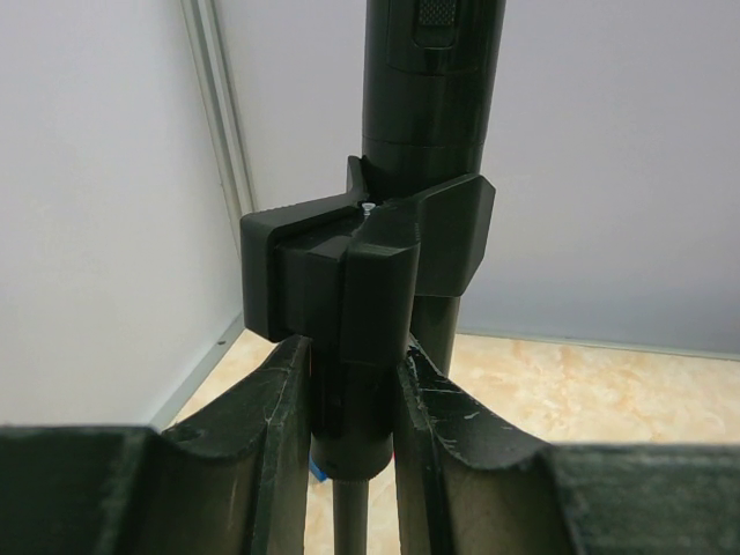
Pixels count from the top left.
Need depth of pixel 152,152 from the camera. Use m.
Approximately 0.503 meters.
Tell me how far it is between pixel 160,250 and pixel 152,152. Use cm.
Approximately 10.2 centimeters.
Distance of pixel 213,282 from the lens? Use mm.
Approximately 626 millimeters.
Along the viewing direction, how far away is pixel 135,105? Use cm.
Approximately 47.5 centimeters.
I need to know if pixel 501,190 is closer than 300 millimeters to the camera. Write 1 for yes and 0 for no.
0
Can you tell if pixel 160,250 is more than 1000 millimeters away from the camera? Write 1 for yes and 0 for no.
0
